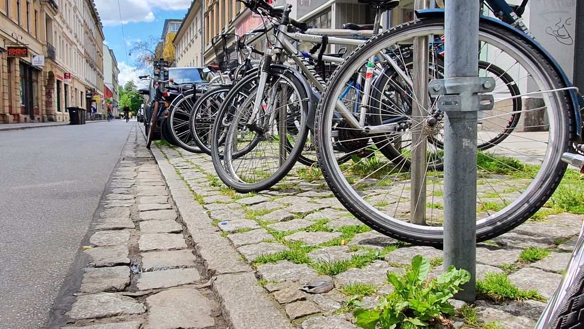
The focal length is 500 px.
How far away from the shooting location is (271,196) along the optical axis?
372cm

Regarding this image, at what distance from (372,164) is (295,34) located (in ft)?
3.59

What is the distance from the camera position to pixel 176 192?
13.1 ft

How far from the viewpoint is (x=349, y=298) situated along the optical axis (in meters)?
1.79

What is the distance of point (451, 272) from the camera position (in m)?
1.64

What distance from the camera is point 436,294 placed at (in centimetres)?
160

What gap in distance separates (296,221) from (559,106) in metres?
1.48

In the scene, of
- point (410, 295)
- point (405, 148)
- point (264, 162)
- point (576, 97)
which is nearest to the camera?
point (410, 295)

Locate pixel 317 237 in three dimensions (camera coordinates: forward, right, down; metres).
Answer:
(2.59, 0.12, 0.37)

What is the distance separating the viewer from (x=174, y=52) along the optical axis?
206 feet

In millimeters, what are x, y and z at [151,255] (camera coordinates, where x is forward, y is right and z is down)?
(2516, -722, 462)

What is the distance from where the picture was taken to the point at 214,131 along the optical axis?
4.00m

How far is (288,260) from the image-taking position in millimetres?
2231

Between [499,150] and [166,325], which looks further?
[499,150]

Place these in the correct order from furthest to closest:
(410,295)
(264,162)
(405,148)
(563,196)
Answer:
(264,162), (563,196), (405,148), (410,295)

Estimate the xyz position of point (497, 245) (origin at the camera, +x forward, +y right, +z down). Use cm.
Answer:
(234, 91, 36)

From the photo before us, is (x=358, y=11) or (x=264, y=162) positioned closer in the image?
(x=264, y=162)

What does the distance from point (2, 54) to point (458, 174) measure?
27789 millimetres

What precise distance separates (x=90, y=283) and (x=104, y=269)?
0.62 ft

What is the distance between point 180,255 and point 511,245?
5.09 feet

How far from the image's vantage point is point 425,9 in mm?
2180

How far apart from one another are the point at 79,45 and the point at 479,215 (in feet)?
193

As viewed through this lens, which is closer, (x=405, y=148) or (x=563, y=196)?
(x=405, y=148)
